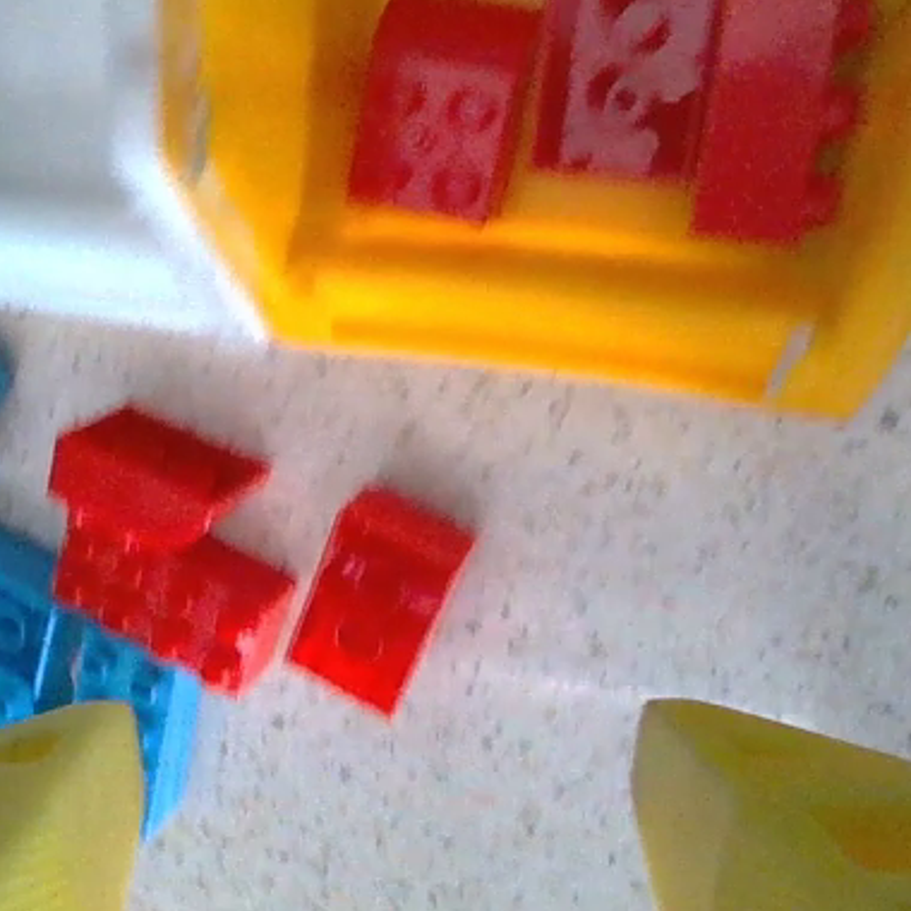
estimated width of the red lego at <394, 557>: 0.030 metres
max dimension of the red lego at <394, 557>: 0.049 metres
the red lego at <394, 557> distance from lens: 0.225 metres
